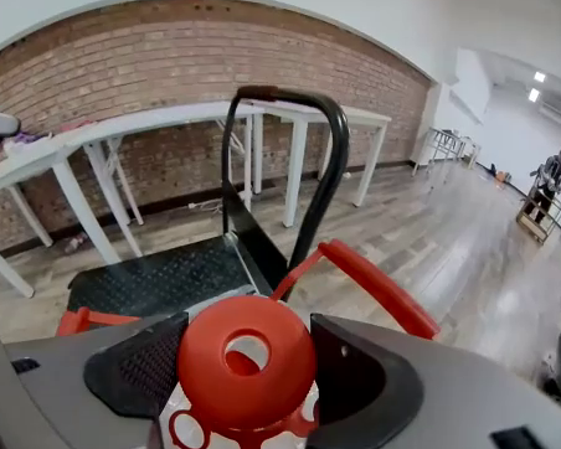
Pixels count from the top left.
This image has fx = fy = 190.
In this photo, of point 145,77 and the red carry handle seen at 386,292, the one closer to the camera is the red carry handle seen at 386,292.
